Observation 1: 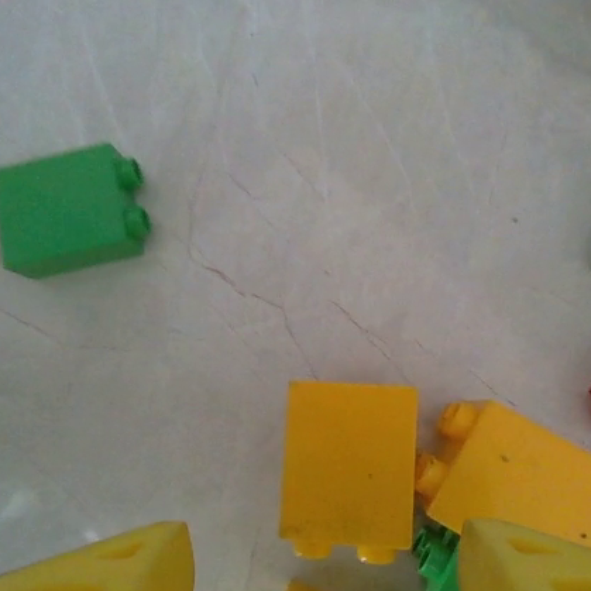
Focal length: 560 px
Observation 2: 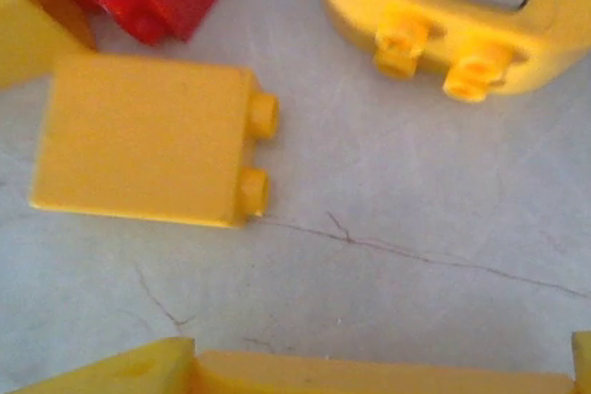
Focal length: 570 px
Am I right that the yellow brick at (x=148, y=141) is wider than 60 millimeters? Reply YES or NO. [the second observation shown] NO.
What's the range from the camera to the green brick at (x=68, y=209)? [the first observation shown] Around 162 millimeters.
